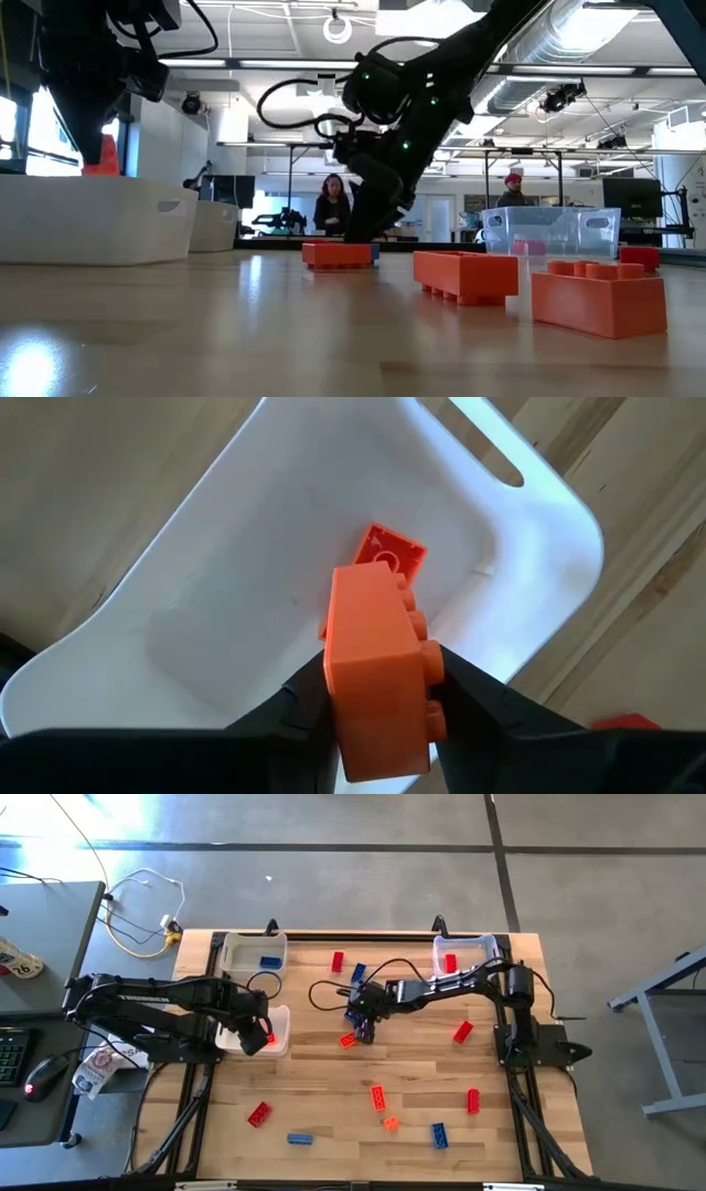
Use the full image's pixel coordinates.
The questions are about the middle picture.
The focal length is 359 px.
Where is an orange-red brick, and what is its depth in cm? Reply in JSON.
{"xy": [379, 671], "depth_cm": 7.4}
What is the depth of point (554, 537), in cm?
16.1
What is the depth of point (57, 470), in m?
0.179
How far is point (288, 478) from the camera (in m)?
0.189
